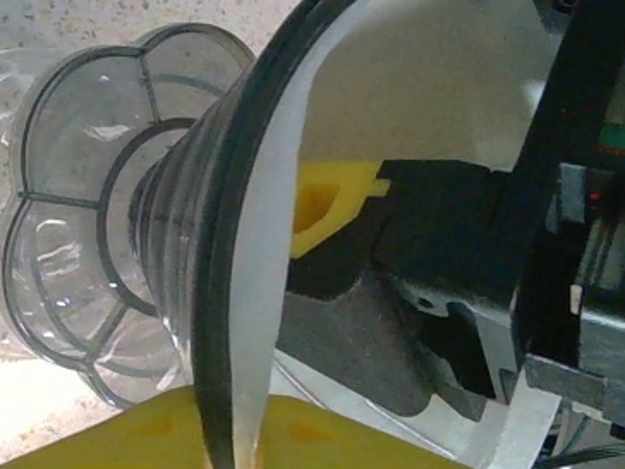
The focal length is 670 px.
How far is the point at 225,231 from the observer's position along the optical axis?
0.254ft

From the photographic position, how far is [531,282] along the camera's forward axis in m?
0.096

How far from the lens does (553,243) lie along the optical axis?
10.2cm

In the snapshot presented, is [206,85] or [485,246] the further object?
[206,85]

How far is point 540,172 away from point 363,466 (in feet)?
0.156

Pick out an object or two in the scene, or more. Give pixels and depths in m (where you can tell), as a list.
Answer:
- clear ribbed plastic dripper (107, 256)
- white paper filter (414, 66): 0.120 m

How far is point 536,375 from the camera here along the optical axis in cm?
11.2

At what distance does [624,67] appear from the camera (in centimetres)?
10.0

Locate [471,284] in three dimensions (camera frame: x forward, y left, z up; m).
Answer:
(0.091, -0.020, -0.006)

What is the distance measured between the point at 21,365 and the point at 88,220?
4.71 inches

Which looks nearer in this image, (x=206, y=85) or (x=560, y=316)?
(x=560, y=316)

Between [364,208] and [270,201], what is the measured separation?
28mm

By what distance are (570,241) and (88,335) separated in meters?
0.103

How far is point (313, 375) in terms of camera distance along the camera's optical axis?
13.8 centimetres

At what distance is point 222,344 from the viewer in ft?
0.264

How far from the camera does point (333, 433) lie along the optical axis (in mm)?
79

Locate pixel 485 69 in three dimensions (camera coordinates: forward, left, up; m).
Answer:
(0.124, -0.031, 0.030)

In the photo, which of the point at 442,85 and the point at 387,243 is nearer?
the point at 387,243
